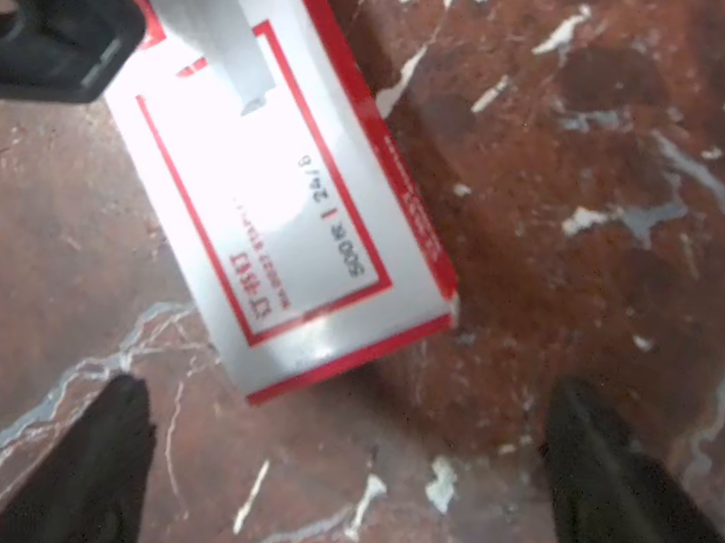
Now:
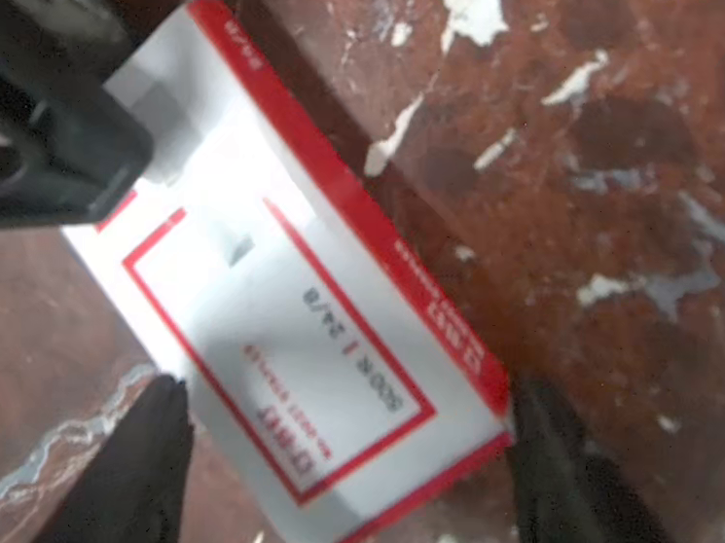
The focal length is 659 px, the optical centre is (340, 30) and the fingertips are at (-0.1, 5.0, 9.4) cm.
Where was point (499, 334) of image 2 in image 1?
[492, 265]
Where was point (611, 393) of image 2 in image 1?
[592, 316]
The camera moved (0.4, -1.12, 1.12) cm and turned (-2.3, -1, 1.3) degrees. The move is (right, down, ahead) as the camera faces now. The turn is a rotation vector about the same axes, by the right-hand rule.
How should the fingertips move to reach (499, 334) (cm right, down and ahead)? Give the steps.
Match in image 1: (492, 265)
Lens distortion: small
With the camera's turn undone = (492, 265) rotated by (2.3, 1, -1.3) degrees = (507, 233)
Shift in y = 233 - 334 = -101 px
Pixels from centre = 233 - 30 = 203 px
Depth = (focal length * move down - pixels from centre * move ahead) / shift = (659 * (-1.12) - 203 * 1.12) / (-101) = (-738.08 - 227.36) / (-101) = -965.44 / (-101) = 9.6 cm
Right of the camera: about 2.3 cm
Down from the camera: about 4.1 cm
From the fingertips = (right, down, depth) - fingertips = (2.3, 4.1, 9.6) - (-0.1, 5.0, 9.4) = (2.4, -0.9, 0.2) cm
Would closing now pinch that exact spot? maybe
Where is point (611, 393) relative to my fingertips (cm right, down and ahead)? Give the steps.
Match in image 1: (592, 316)
Lens distortion: small
With the camera's turn undone = (592, 316) rotated by (2.3, 1, -1.3) degrees = (607, 281)
Shift in y = 281 - 393 = -112 px
Pixels from centre = 281 - 30 = 251 px
Depth = (focal length * move down - pixels from centre * move ahead) / shift = (659 * (-1.12) - 251 * 1.12) / (-112) = (-738.08 - 281.12) / (-112) = -1019.2 / (-112) = 9.1 cm
Right of the camera: about 3.8 cm
Down from the camera: about 4.7 cm
From the fingertips = (right, down, depth) - fingertips = (3.8, 4.7, 9.1) - (-0.1, 5.0, 9.4) = (3.9, -0.3, -0.3) cm
Would closing now pinch that exact spot? maybe
